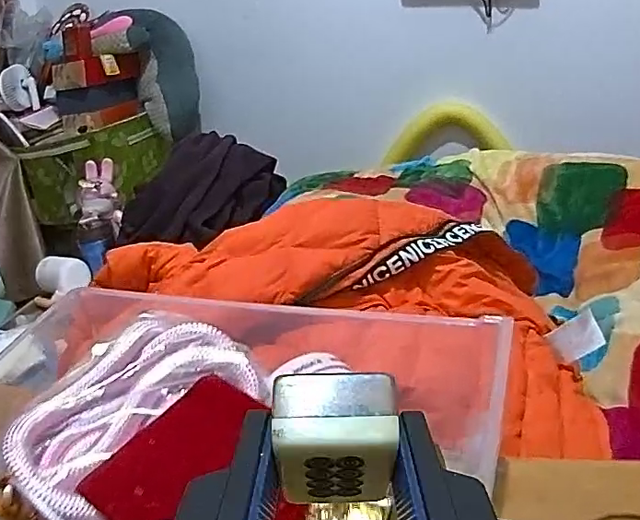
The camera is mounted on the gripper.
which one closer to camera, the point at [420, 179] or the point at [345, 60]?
The point at [420, 179] is closest.
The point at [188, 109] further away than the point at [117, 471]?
yes
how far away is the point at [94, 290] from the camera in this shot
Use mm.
Roughly 327 millimetres from the viewpoint.
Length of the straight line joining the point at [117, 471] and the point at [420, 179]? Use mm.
Looks like 951 millimetres.
